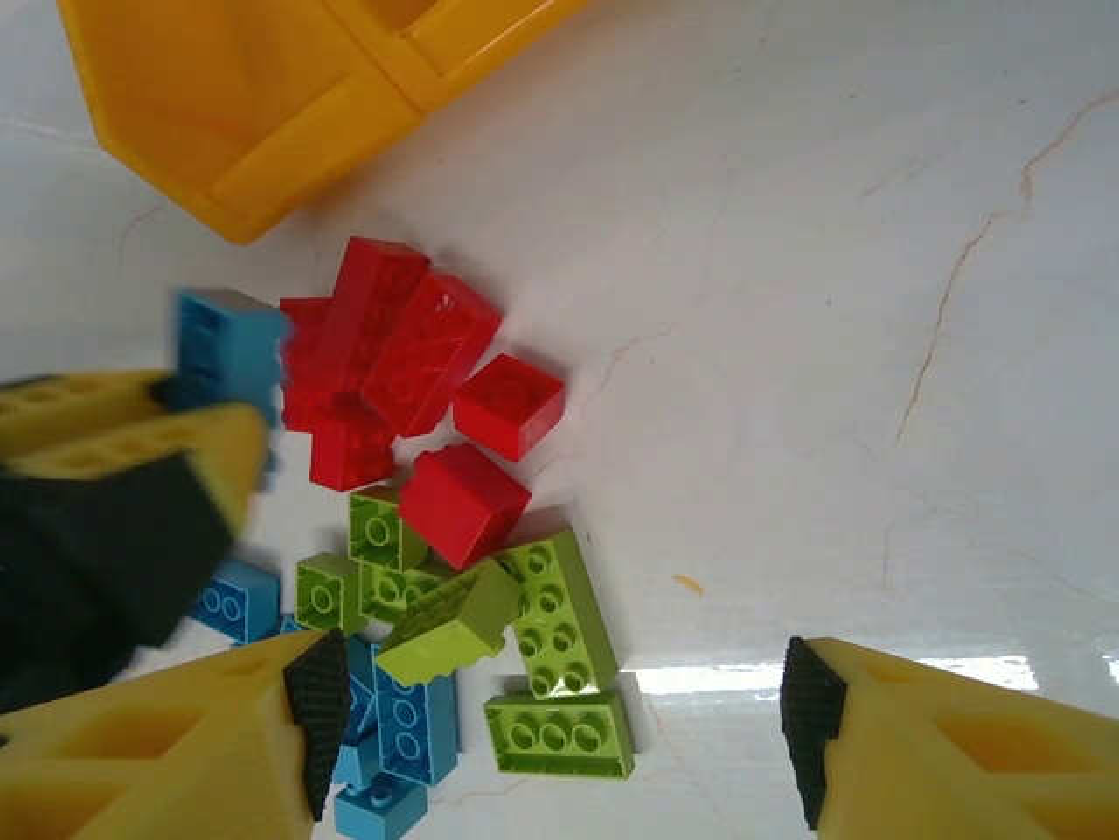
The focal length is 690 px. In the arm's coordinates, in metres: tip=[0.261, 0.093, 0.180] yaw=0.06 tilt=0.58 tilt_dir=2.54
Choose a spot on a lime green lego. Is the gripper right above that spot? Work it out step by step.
Lime green lego: at (577, 735)
Spot straight below the gripper: (782, 464)
Error right in the picture ≈ -0.075 m
Error up in the picture ≈ -0.120 m
Picture right, in the arm's axes = (cos(yaw), sin(yaw)) = (cos(0.06), sin(0.06)) = (0.998, 0.060)
Picture up, in the arm's axes = (-sin(yaw), cos(yaw)) = (-0.060, 0.998)
Move = error right × picture right + error up × picture up = -0.075 × (0.998, 0.060) + (-0.120) × (-0.060, 0.998) = (-0.068, -0.124) m
Goal = tip + move = (0.261, 0.093) + (-0.068, -0.124) = (0.193, -0.031) m
Distance to move = √((-0.068)² + (-0.124)²) = 0.141 m
Lined up (within 0.02 m)? 0.141 ≥ 0.02, so no
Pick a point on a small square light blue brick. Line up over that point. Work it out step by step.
Small square light blue brick: at (417, 716)
Spot straight below the gripper: (782, 464)
Error right in the picture ≈ -0.151 m
Error up in the picture ≈ -0.127 m
Picture right, in the arm's axes = (cos(yaw), sin(yaw)) = (cos(0.06), sin(0.06)) = (0.998, 0.060)
Picture up, in the arm's axes = (-sin(yaw), cos(yaw)) = (-0.060, 0.998)
Move = error right × picture right + error up × picture up = -0.151 × (0.998, 0.060) + (-0.127) × (-0.060, 0.998) = (-0.143, -0.136) m
Goal = tip + move = (0.261, 0.093) + (-0.143, -0.136) = (0.118, -0.043) m
Distance to move = √((-0.143)² + (-0.136)²) = 0.197 m
Already lined up (within 0.02 m)? 0.197 ≥ 0.02, so no
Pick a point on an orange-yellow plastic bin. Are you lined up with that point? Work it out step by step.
Orange-yellow plastic bin: at (238, 104)
Spot straight below the gripper: (782, 464)
Error right in the picture ≈ -0.261 m
Error up in the picture ≈ 0.156 m
Picture right, in the arm's axes = (cos(yaw), sin(yaw)) = (cos(0.06), sin(0.06)) = (0.998, 0.060)
Picture up, in the arm's axes = (-sin(yaw), cos(yaw)) = (-0.060, 0.998)
Move = error right × picture right + error up × picture up = -0.261 × (0.998, 0.060) + 0.156 × (-0.060, 0.998) = (-0.270, 0.140) m
Goal = tip + move = (0.261, 0.093) + (-0.270, 0.140) = (-0.009, 0.233) m
Distance to move = √((-0.270)² + 0.140²) = 0.304 m
Lined up (within 0.02 m)? 0.304 ≥ 0.02, so no
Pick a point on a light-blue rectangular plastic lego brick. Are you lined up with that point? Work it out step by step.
Light-blue rectangular plastic lego brick: at (238, 602)
Spot straight below the gripper: (782, 464)
Error right in the picture ≈ -0.269 m
Error up in the picture ≈ -0.097 m
Picture right, in the arm's axes = (cos(yaw), sin(yaw)) = (cos(0.06), sin(0.06)) = (0.998, 0.060)
Picture up, in the arm's axes = (-sin(yaw), cos(yaw)) = (-0.060, 0.998)
Move = error right × picture right + error up × picture up = -0.269 × (0.998, 0.060) + (-0.097) × (-0.060, 0.998) = (-0.263, -0.113) m
Goal = tip + move = (0.261, 0.093) + (-0.263, -0.113) = (-0.002, -0.020) m
Distance to move = √((-0.263)² + (-0.113)²) = 0.286 m
Lined up (within 0.02 m)? 0.286 ≥ 0.02, so no
